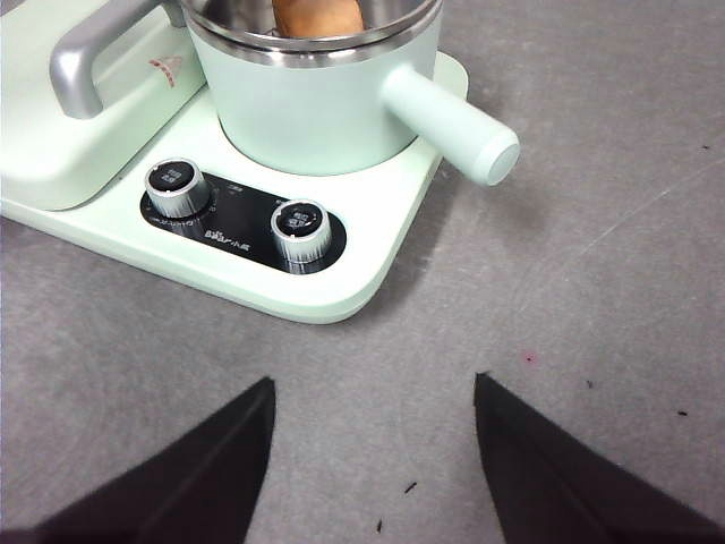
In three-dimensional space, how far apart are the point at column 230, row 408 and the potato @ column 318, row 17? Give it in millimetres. 264 millimetres
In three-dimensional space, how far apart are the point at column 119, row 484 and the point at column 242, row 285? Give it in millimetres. 215 millimetres
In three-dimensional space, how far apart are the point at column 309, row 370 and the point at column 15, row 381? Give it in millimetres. 180 millimetres
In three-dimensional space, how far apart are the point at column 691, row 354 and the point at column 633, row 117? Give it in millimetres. 229 millimetres
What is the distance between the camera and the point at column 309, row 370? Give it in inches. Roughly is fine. 12 inches
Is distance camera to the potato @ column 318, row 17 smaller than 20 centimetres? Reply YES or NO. NO
